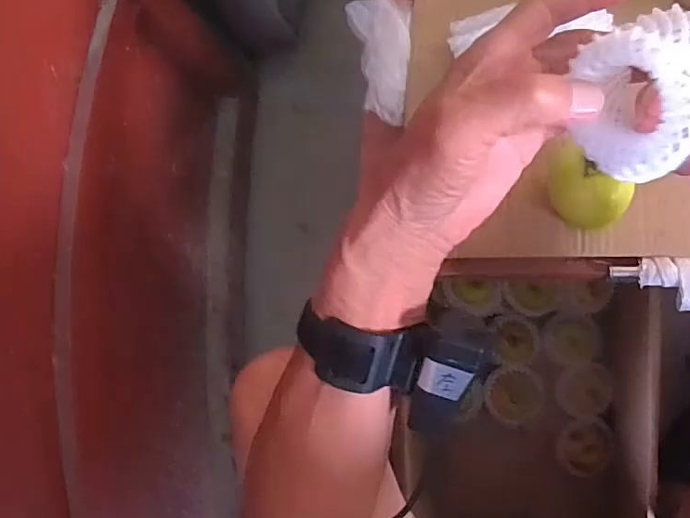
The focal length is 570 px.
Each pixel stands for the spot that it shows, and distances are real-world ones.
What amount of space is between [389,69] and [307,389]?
0.27m

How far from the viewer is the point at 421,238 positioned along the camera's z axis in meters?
0.27

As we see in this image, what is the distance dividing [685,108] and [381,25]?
0.31m

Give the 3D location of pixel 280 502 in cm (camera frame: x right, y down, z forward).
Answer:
(-4.5, 14.0, 31.8)

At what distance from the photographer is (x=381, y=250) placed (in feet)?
0.89

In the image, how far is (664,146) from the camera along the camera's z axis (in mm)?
209

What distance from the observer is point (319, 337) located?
0.30m

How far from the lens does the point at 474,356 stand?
27.7 cm

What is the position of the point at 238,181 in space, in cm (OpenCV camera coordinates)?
(-17.5, -12.2, 89.9)

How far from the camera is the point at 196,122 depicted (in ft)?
2.80

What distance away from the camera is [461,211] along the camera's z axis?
10.96 inches

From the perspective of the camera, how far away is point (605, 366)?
70.0 centimetres

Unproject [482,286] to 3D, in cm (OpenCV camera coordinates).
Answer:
(17.8, 3.5, 72.5)

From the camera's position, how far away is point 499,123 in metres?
0.22
